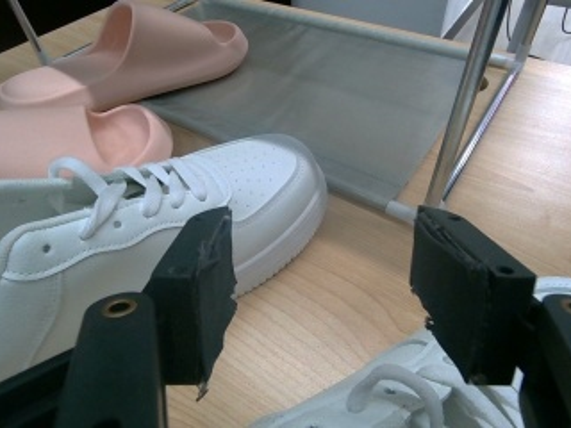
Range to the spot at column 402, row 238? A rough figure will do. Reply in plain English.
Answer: The spot at column 402, row 238 has a depth from the camera of 27 cm.
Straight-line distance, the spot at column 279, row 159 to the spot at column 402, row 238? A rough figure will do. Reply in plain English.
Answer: From the spot at column 279, row 159 to the spot at column 402, row 238 it is 10 cm.
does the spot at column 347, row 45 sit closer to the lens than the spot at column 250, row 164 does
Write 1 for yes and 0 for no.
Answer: 0
